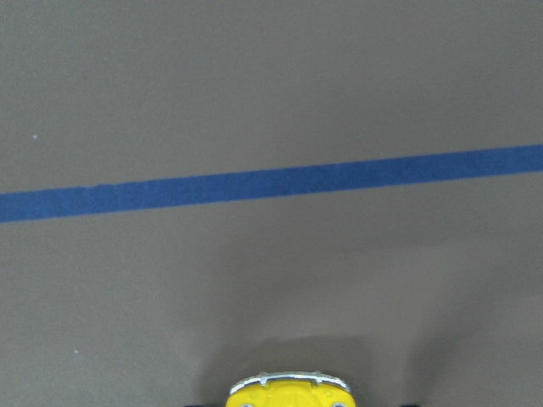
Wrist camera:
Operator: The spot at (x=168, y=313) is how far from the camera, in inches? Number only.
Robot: 5.8
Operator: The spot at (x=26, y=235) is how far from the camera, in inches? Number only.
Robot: 5.5
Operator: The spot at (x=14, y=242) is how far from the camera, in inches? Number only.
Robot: 5.5
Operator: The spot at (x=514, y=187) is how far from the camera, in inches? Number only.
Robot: 6.0
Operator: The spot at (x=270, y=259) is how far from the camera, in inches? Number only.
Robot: 5.8
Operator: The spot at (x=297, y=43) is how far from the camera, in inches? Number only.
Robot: 5.5
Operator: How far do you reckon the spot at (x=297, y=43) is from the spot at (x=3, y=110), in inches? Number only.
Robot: 4.1
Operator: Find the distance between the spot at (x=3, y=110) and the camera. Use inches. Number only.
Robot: 5.3
